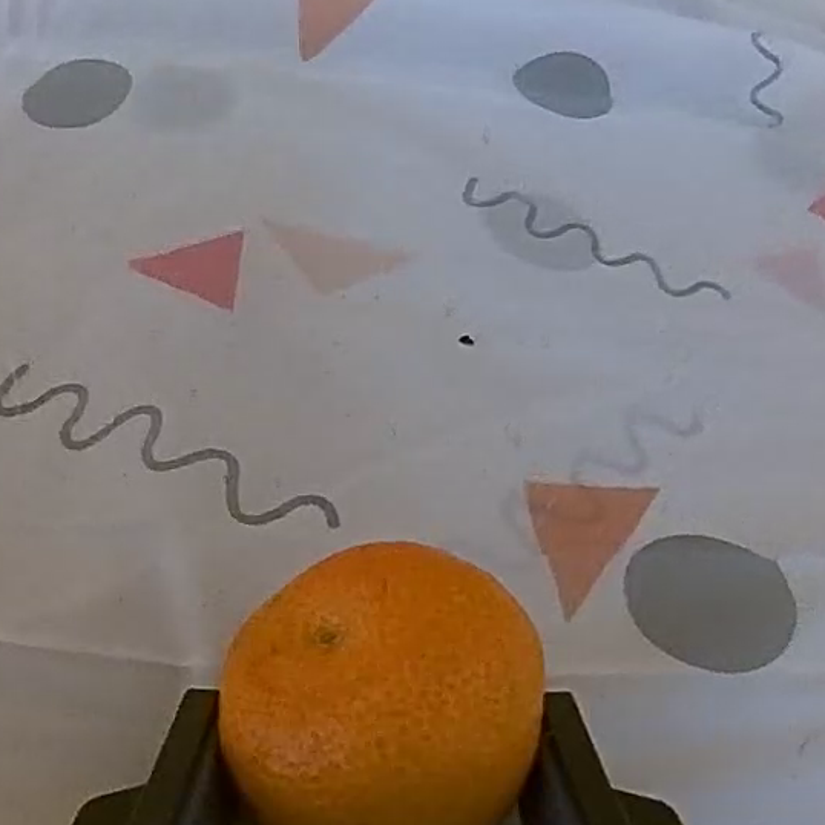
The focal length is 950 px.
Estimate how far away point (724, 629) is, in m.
0.145
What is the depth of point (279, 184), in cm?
21.5
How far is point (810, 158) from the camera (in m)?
0.258
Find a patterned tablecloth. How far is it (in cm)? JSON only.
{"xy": [551, 313], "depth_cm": 19.5}
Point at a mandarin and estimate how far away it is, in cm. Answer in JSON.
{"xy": [382, 707], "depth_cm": 9.7}
